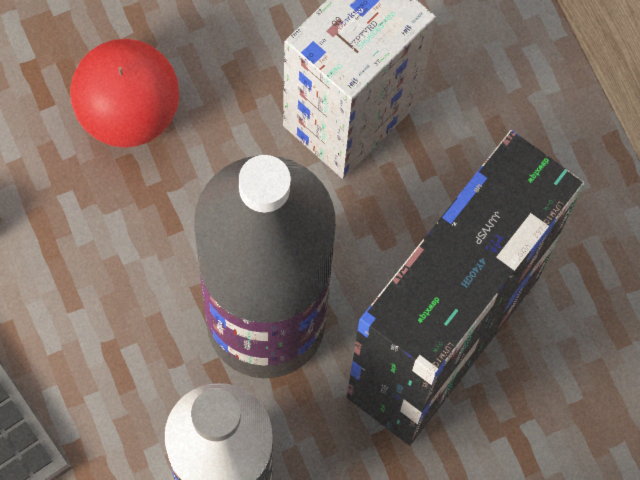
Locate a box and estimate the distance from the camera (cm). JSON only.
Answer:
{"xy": [459, 286], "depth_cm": 117.2}

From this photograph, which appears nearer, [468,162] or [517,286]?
[517,286]

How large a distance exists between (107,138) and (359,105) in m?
0.203

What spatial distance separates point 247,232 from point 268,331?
0.467 feet

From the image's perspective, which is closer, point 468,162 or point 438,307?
point 438,307

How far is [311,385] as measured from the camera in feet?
4.506

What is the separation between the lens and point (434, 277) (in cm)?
117.3

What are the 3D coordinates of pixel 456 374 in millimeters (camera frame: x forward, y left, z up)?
(1304, -95, -93)

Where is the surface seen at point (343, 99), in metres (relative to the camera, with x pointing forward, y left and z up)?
(1.281, -0.016, 0.096)

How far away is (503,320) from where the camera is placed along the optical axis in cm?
136.1

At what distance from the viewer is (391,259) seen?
55.29 inches

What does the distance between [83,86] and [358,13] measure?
8.66 inches

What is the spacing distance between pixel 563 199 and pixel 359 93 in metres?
0.169

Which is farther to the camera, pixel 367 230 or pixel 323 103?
pixel 367 230

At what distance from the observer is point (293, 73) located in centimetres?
132.0

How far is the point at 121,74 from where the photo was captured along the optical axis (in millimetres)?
1363

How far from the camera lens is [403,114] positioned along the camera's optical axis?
1.427 metres

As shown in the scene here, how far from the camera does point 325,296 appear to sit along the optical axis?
1263 millimetres
